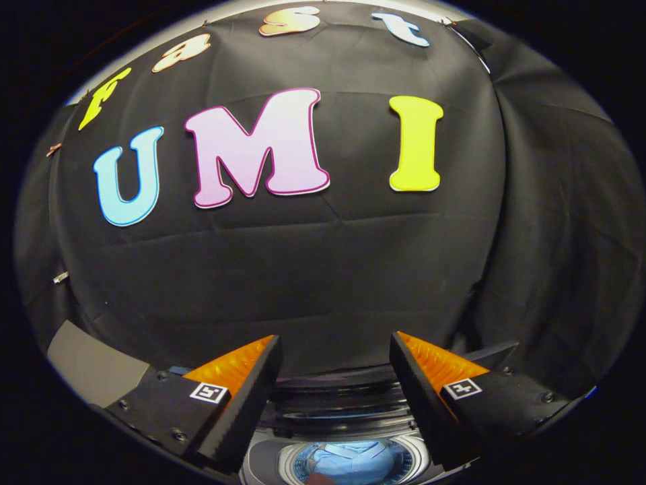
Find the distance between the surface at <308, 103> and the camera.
Estimated at 44.1 centimetres.
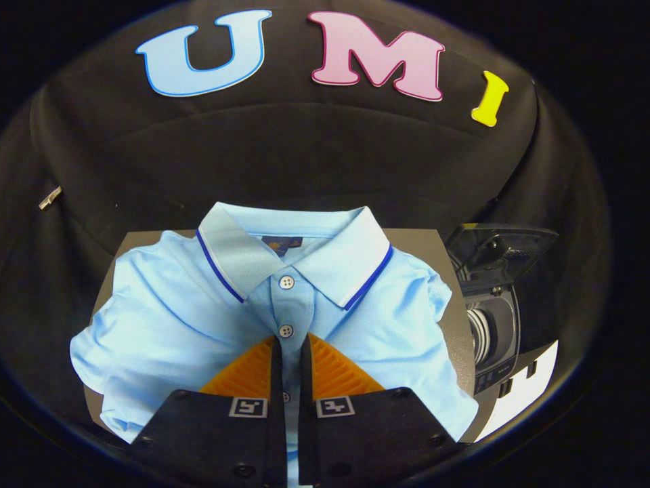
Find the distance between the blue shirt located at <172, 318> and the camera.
Estimated at 13.8 centimetres.
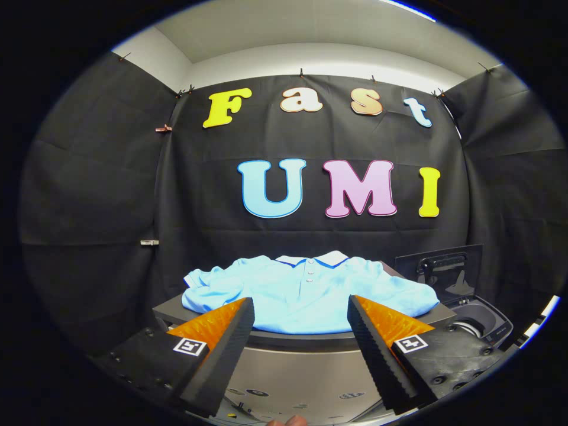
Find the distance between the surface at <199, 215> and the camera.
Estimated at 92.9 centimetres.
